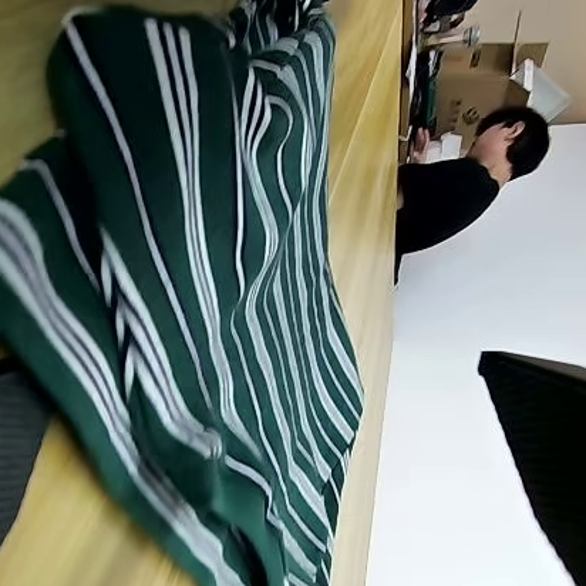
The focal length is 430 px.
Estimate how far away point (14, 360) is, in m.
0.09
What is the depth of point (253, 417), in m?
0.20
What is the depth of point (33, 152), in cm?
9.8
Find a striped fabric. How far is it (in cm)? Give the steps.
Location: (147, 263)
Edge pixels: (115, 8), (156, 541)
Apparent size = sqrt((156 - 115)**2 + (541 - 8)**2) = 535 px
Real size ~ 16.0 cm
Depth = focal length * real size / apparent size = 430 * 16.0 / 535 = 12.9 cm
